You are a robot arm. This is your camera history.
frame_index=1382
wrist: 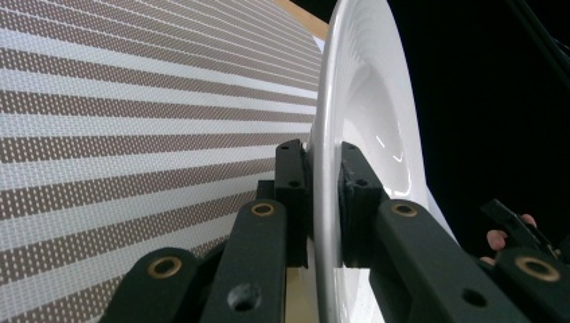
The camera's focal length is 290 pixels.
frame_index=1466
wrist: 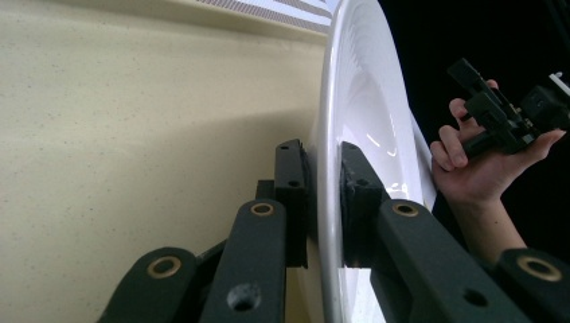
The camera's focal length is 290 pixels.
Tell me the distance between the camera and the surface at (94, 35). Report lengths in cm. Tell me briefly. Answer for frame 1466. It's about 10.2 cm away.
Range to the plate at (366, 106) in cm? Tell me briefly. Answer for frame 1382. The plate at (366, 106) sits about 18.8 cm away.
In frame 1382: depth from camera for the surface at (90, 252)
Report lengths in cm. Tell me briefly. Estimated at 12.2 cm.
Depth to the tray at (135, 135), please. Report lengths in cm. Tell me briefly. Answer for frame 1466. The depth is 10.2 cm.
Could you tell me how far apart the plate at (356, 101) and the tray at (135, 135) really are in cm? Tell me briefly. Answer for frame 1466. It comes to 12.8 cm.
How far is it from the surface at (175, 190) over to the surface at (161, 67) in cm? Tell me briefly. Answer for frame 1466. approx 5.2 cm
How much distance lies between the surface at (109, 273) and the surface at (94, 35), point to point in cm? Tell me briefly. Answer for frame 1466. About 8.1 cm.
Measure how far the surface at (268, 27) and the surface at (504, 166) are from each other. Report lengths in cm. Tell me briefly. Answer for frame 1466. Roughly 33.3 cm.
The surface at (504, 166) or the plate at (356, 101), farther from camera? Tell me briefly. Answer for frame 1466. The surface at (504, 166) is further.
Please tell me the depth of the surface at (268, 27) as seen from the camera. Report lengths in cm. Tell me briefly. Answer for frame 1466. The surface at (268, 27) sits about 19.1 cm away.
